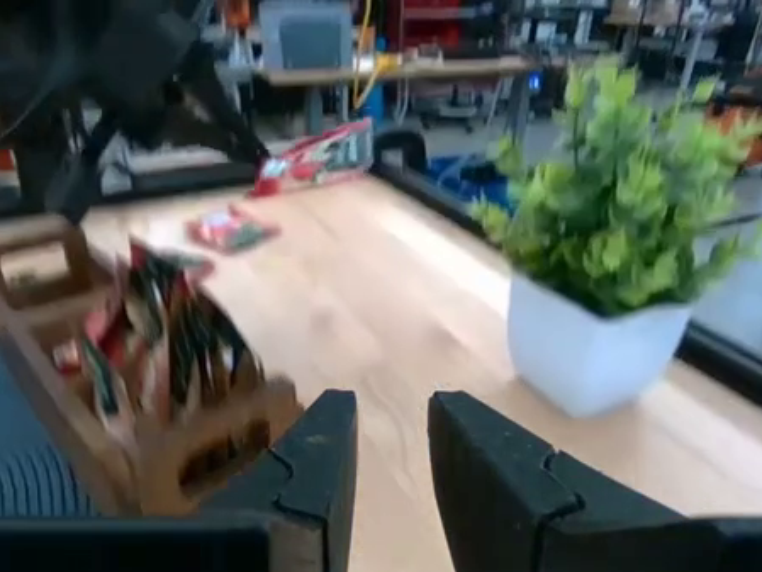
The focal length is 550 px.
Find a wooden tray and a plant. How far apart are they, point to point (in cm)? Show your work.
Wooden tray: at (141, 481), depth ≈ 18.8 cm
Plant: at (620, 202), depth ≈ 22.2 cm
Difference in the image plane ≈ 21.1 cm
Depth difference = 22.2 - 18.8 = 3.4 cm
Total distance = sqrt(difference in the image plane^2 + depth difference^2) = sqrt(21.1^2 + 3.4^2) = 21.4 cm
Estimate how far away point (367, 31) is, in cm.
242.0
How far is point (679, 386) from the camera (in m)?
0.314
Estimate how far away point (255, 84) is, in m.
2.154
